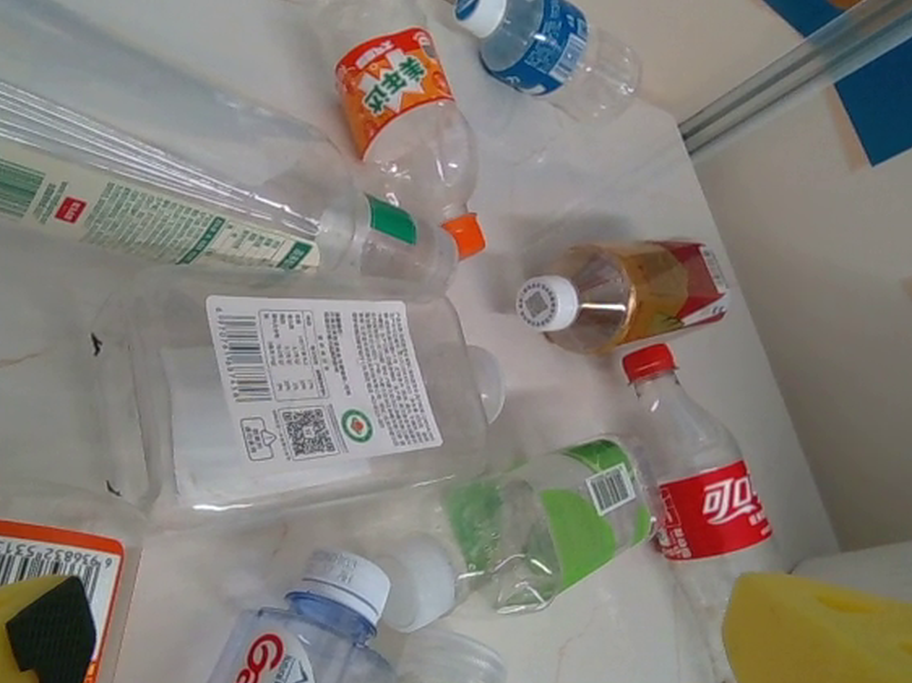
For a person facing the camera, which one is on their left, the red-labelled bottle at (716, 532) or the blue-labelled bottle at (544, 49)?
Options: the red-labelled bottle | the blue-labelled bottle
the red-labelled bottle
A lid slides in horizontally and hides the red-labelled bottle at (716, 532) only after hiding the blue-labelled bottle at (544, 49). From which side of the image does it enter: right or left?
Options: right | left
left
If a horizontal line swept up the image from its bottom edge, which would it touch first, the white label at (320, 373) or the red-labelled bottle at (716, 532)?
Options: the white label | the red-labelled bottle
the red-labelled bottle
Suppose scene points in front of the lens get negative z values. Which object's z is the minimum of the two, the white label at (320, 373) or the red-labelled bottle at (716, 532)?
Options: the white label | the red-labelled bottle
the red-labelled bottle
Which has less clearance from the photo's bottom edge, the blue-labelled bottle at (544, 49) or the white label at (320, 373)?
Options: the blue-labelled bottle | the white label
the white label
